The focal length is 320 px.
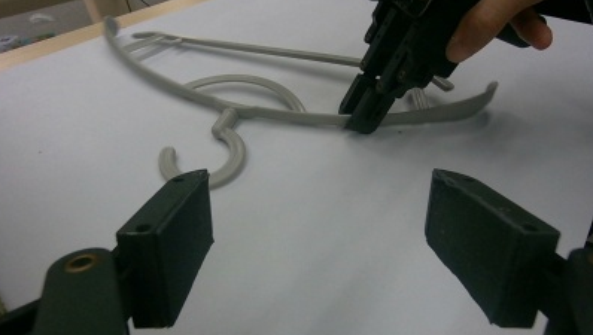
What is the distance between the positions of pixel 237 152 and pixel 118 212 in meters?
0.092

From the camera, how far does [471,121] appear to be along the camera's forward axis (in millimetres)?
286

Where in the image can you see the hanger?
(276,113)

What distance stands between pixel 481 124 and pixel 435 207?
0.745ft

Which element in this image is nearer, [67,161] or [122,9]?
[67,161]

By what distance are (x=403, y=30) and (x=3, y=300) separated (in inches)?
11.87

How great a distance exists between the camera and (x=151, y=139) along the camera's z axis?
10.36 inches

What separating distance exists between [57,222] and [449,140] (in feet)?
0.966

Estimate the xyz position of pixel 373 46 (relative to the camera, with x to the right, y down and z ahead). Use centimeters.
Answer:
(6.0, -9.5, 25.4)

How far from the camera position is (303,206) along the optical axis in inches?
8.68

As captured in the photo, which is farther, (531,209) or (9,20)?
(9,20)

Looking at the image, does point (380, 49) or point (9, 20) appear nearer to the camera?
point (380, 49)

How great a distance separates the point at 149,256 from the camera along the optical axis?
0.219 feet

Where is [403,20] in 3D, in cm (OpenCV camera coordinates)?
(7.7, -10.7, 23.4)

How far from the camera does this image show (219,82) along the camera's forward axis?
0.321 meters

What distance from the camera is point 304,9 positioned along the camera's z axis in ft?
1.442

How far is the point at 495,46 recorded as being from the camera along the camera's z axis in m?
0.379

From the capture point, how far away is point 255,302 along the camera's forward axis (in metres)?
0.175
